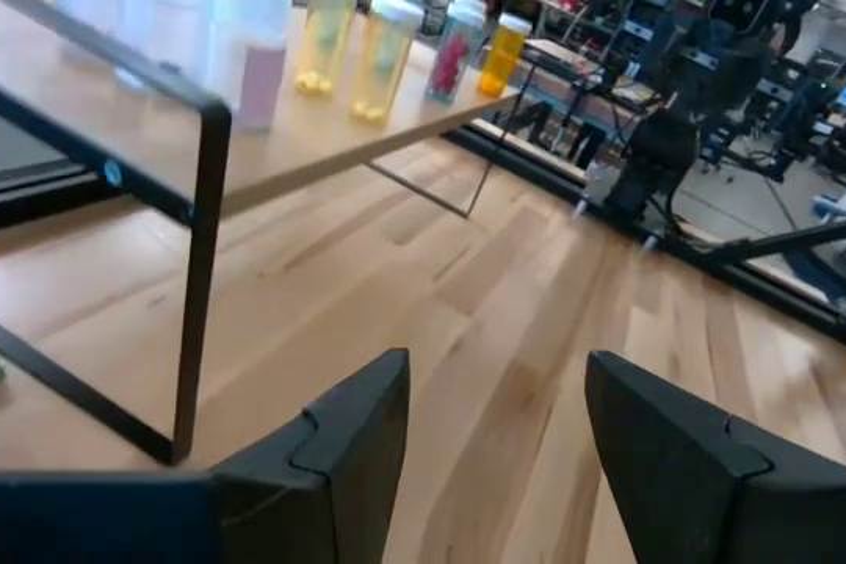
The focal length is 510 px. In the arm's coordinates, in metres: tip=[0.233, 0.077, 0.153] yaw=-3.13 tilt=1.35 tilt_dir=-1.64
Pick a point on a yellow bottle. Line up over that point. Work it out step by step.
Yellow bottle: pixel (312, 85)
Where the gripper would land: below the image
Error right in the image ≈ -0.093 m
Error up in the image ≈ 0.216 m
Image right, in the arm's axes = (cos(yaw), sin(yaw)) = (cos(-3.13), sin(-3.13)) = (-1.000, -0.012)
Image up, in the arm's axes = (-sin(yaw), cos(yaw)) = (0.012, -1.000)
Move = error right * image right + error up * image up = -0.093 * (-1.000, -0.012) + 0.216 * (0.012, -1.000) = (0.096, -0.215) m
Goal = tip + move = (0.233, 0.077) + (0.096, -0.215) = (0.329, -0.138) m
Distance to move = sqrt(0.096^2 + (-0.215)^2) = 0.235 m
Already lined up (within 0.02 m)? 0.235 >= 0.02, so no
